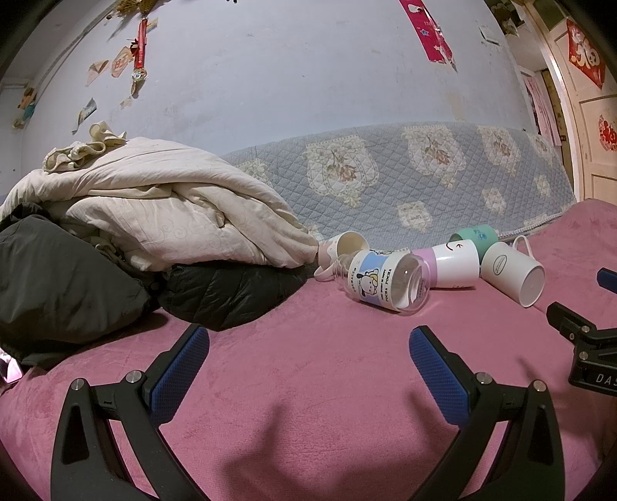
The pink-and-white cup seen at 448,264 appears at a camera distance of 309 mm.
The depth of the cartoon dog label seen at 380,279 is 287 mm.
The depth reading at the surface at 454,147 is 549 mm.
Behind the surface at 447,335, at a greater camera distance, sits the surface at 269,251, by 172 mm.
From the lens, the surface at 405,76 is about 575 mm away.
